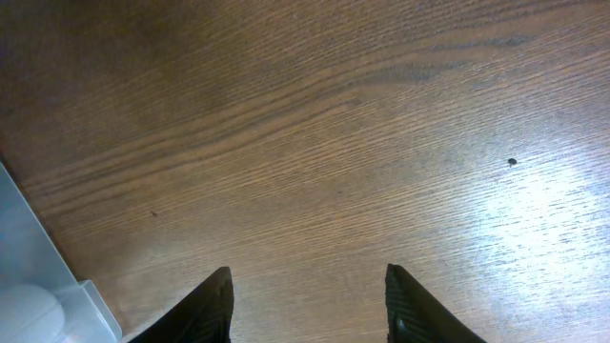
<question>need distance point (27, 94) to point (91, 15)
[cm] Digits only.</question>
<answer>8.4</answer>
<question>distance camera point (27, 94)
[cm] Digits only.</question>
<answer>22.9</answer>
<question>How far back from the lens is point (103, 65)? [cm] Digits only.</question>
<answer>21.3</answer>
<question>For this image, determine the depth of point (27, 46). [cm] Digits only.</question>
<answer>21.7</answer>
